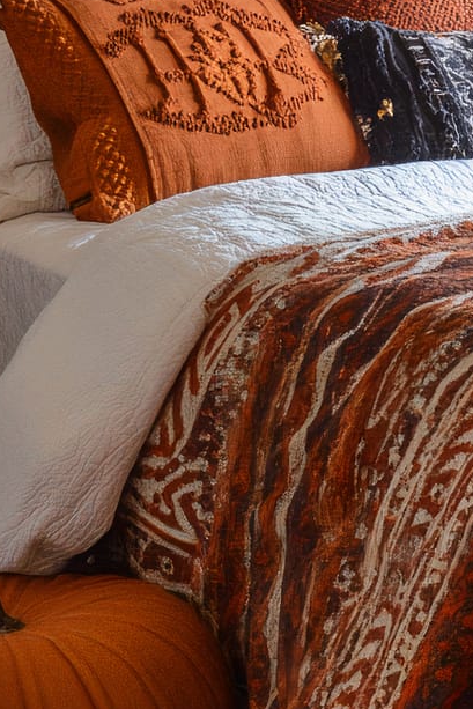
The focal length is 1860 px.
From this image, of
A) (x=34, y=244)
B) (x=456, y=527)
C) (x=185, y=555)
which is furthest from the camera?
(x=34, y=244)

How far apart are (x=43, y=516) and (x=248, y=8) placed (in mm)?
934

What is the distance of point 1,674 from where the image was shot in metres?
2.06

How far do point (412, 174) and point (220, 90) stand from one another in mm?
354

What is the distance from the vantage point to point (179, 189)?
8.82 feet

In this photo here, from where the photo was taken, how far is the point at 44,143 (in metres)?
2.92

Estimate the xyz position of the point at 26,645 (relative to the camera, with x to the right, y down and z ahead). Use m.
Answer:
(-0.23, 0.32, 2.11)

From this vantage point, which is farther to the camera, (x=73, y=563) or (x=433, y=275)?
(x=73, y=563)

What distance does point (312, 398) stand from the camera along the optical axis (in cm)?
205

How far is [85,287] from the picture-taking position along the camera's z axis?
244cm

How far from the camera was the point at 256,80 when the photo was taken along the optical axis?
277 centimetres

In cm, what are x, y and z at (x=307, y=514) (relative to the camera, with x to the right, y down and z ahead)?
(8, 17, 203)

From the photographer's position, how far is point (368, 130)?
9.19 feet

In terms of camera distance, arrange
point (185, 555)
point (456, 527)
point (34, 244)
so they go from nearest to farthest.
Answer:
point (456, 527)
point (185, 555)
point (34, 244)

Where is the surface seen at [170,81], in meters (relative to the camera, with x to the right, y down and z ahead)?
(-0.10, -0.40, 2.73)

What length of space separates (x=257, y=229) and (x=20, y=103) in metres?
0.73

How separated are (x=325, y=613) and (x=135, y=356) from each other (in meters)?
0.46

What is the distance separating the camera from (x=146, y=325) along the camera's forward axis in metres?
2.29

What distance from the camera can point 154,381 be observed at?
2.27 m

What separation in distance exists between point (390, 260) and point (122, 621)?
1.68ft

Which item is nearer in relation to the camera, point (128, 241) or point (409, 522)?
point (409, 522)

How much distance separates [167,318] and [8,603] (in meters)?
0.40
